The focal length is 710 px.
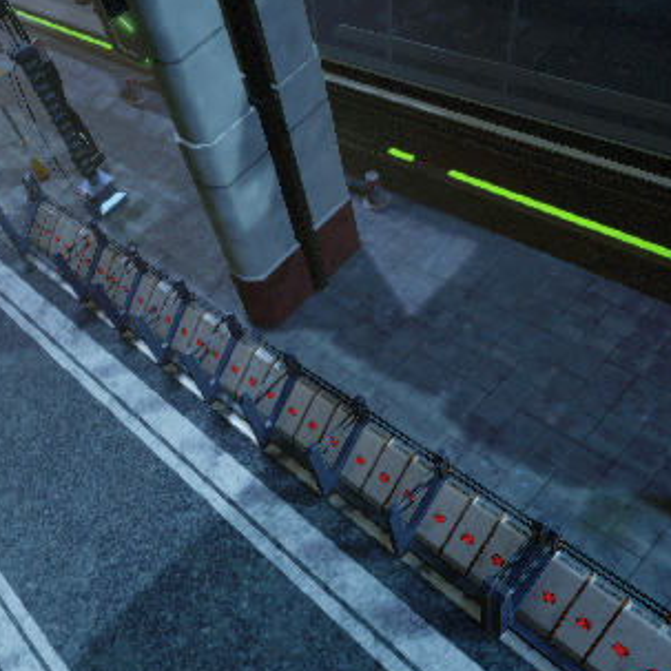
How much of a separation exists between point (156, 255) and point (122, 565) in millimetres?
5907

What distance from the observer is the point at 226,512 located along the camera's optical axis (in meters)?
9.55

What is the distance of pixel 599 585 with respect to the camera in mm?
7717

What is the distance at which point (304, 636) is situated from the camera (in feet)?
27.7

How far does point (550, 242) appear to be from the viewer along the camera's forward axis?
12.8 m

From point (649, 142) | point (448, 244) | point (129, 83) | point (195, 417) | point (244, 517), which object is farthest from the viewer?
point (129, 83)

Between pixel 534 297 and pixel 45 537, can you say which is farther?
pixel 534 297

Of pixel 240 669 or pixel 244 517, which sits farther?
pixel 244 517

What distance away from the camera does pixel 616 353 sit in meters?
10.2

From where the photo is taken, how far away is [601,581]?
7.74 metres

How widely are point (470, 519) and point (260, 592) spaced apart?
2731mm

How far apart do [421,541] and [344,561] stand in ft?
3.26

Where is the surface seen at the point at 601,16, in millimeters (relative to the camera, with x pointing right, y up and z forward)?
(2784, 3471, 8645)

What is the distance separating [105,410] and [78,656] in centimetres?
378

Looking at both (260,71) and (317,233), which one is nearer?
(260,71)

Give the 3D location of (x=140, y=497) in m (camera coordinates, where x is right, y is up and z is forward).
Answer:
(-2.85, -2.36, 9.87)

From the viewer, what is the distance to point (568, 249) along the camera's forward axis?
41.4ft

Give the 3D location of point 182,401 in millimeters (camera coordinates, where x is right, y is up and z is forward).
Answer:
(-2421, -1046, 10779)

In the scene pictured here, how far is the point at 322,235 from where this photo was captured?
10957 mm

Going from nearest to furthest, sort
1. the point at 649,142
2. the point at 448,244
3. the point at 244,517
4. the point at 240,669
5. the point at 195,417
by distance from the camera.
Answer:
the point at 240,669, the point at 649,142, the point at 244,517, the point at 195,417, the point at 448,244

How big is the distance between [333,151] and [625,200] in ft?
12.4

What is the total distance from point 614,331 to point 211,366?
5533 mm

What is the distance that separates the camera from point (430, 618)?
8404 mm
